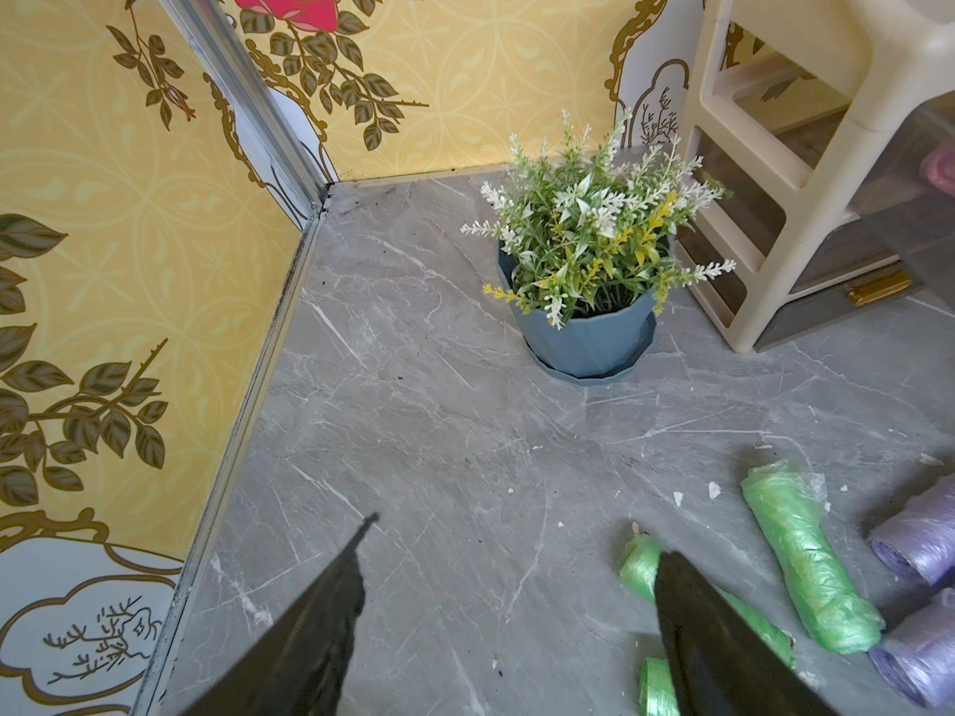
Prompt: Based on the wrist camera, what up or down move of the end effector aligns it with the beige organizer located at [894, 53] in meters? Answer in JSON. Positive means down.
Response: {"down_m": -0.117}

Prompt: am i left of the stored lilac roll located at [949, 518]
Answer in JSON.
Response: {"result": true}

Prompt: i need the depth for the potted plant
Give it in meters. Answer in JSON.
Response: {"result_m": 0.249}

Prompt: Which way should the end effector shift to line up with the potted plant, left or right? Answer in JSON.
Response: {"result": "right"}

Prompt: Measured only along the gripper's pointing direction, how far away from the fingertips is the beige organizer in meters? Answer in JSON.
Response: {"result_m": 0.151}

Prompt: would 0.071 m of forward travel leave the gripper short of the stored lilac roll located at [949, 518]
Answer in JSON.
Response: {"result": true}

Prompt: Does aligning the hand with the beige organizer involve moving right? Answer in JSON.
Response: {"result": true}

